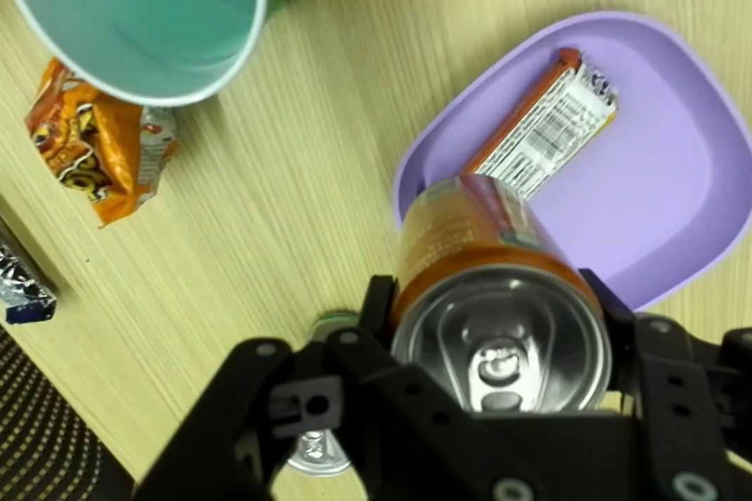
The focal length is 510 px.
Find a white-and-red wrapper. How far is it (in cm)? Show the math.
Position in the image: (549, 129)
Opposite edges: (516, 106), (574, 154)
Span in pixels = sqrt((574 - 516)^2 + (154 - 106)^2) = 75 px
Real span: about 4.1 cm
Distance = focal length * real span / span in pixels = 510 * 4.1 / 75 = 27.9 cm
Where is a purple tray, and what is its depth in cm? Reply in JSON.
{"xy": [674, 173], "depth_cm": 31.0}
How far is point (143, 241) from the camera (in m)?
0.372
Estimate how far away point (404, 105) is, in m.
0.305
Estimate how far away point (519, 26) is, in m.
0.277
